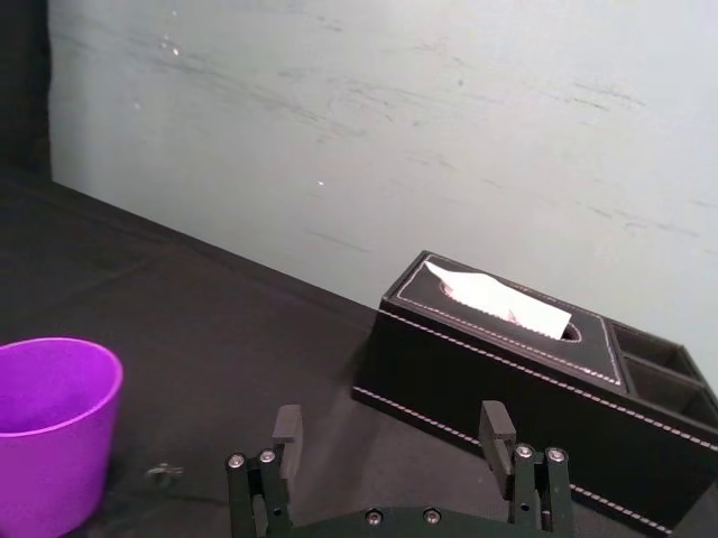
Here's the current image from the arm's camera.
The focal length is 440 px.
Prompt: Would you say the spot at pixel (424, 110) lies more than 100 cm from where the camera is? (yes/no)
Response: No

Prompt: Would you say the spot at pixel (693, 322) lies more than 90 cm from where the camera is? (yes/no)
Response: No

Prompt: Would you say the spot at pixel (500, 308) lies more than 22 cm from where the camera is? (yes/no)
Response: Yes

